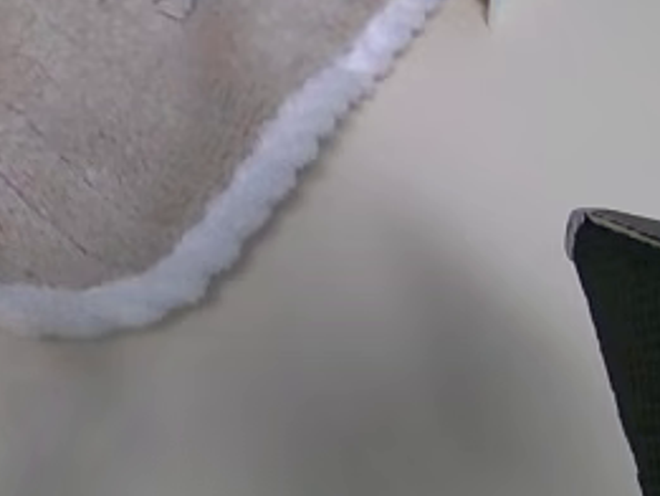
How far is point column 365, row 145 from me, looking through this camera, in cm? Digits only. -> 19.9
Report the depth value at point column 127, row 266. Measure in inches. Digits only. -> 6.6
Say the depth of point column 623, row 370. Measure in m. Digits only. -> 0.100
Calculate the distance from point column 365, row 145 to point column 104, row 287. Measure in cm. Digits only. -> 6.2
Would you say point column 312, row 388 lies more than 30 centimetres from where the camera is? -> no
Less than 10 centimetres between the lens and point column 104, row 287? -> no
